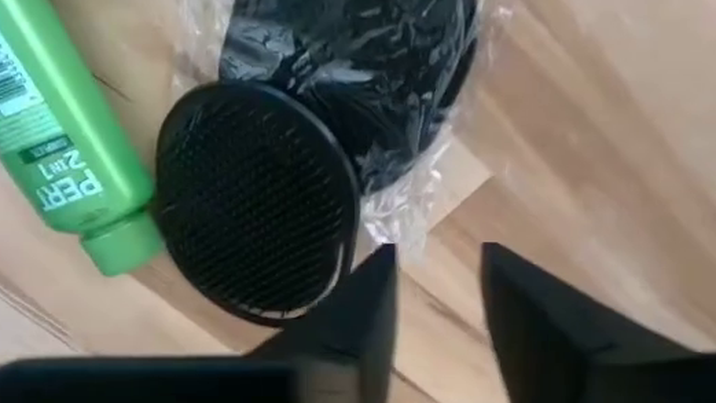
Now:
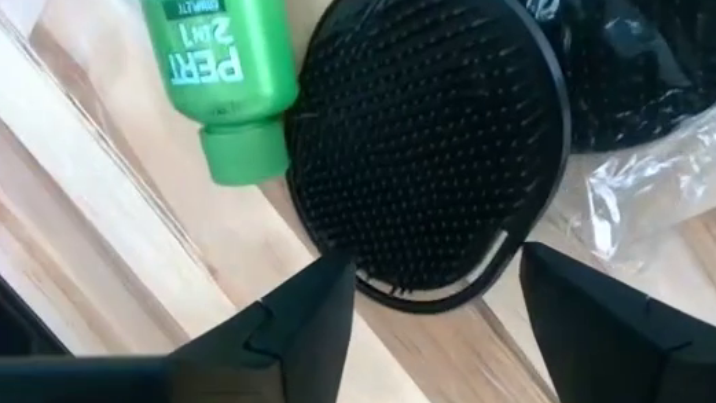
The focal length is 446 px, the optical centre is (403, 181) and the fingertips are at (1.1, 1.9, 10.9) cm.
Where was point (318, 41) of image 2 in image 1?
[161, 154]
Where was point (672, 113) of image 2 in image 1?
[396, 163]
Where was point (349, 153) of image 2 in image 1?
[213, 225]
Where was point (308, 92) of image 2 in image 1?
[165, 190]
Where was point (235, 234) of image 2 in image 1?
[112, 318]
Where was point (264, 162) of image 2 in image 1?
[142, 247]
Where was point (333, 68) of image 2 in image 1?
[179, 168]
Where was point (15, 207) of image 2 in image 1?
out of view
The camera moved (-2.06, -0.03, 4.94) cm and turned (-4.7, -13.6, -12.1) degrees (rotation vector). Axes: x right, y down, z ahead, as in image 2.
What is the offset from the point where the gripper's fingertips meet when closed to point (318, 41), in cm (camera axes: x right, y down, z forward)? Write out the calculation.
In image 1: (161, 154)
Lens distortion: small
Corrected for the turn = (161, 154) rotated by (4.7, 13.6, 12.1) degrees = (295, 85)
Shift in y = 85 - 41 = 44 px
Pixels from centre = 85 - 181 = -96 px
Depth = (focal length × move down - pixels from centre × move ahead) / shift = (446 × (-0.03) - (-96) × 4.94) / 44 = (-13.38 - (-474.24)) / 44 = 460.86 / 44 = 10.5 cm
Right of the camera = (x - centre x) × depth / focal length = (318 - 403) × 10.5 / 446 = -2.0 cm
Down from the camera = (y - centre y) × depth / focal length = (41 - 181) × 10.5 / 446 = -3.3 cm
From the fingertips = (right, down, depth) - fingertips = (-2.0, -3.3, 10.5) - (1.1, 1.9, 10.9) = (-3.1, -5.2, -0.4) cm
Between the fingers? no
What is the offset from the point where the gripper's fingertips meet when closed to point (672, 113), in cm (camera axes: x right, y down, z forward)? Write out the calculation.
In image 1: (396, 163)
Lens distortion: small
Corrected for the turn = (396, 163) rotated by (4.7, 13.6, 12.1) degrees = (511, 136)
Shift in x = 511 - 672 = -161 px
Pixels from centre = 511 - 403 = 108 px
Depth = (focal length × move right - pixels from centre × move ahead) / shift = (446 × (-2.06) - 108 × 4.94) / (-161) = (-918.76 - 533.52) / (-161) = -1452.28 / (-161) = 9.0 cm
Right of the camera = (x - centre x) × depth / focal length = (672 - 403) × 9.0 / 446 = 5.4 cm
Down from the camera = (y - centre y) × depth / focal length = (113 - 181) × 9.0 / 446 = -1.4 cm
From the fingertips = (right, down, depth) - fingertips = (5.4, -1.4, 9.0) - (1.1, 1.9, 10.9) = (4.3, -3.3, -1.9) cm
Between the fingers? no
